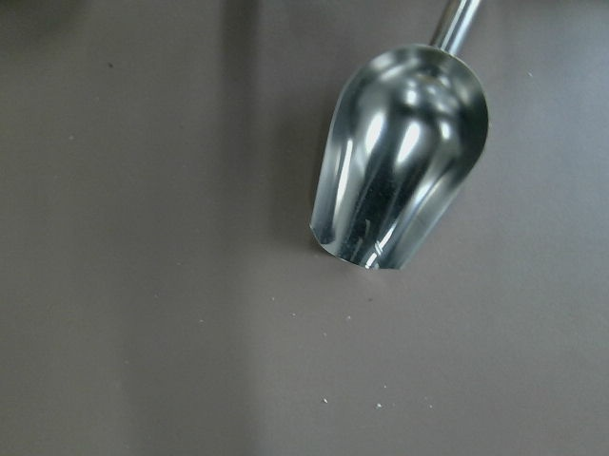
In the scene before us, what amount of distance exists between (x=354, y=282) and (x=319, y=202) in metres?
0.07

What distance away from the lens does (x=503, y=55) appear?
12.36 inches

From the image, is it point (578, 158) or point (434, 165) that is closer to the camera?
point (434, 165)

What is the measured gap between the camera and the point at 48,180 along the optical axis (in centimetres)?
31.1

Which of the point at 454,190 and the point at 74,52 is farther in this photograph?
the point at 74,52

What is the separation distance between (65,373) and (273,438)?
6.19 inches

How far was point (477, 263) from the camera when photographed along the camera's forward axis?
0.32m

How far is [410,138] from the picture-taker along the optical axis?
0.29 metres

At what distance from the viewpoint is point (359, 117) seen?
28.2 cm

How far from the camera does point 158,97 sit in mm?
311

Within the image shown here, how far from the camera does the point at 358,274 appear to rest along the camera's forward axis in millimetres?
318

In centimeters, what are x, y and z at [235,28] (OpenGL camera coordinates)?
(-5.0, 14.0, -31.1)

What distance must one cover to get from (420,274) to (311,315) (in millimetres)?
84

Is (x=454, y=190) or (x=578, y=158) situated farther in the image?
(x=578, y=158)

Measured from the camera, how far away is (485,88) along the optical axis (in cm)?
31.5

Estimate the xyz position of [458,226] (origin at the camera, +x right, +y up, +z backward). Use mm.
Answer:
(110, 0, -318)

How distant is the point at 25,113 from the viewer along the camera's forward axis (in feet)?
1.01

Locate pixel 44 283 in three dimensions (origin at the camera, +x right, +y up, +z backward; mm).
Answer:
(-186, -41, -313)

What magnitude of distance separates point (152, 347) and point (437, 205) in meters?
0.22

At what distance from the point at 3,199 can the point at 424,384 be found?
13.00 inches

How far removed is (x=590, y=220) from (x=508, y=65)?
0.13m
